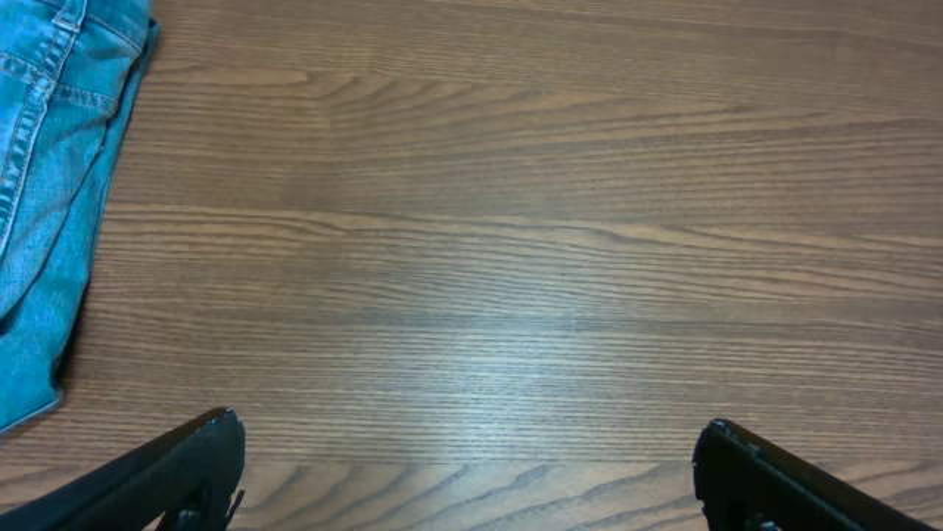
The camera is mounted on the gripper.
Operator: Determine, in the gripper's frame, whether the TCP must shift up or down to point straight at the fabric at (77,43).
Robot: Shift up.
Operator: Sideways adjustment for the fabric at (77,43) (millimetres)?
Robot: Probably 248 millimetres to the left.
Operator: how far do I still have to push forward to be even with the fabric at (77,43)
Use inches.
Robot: 10.1 inches ahead.
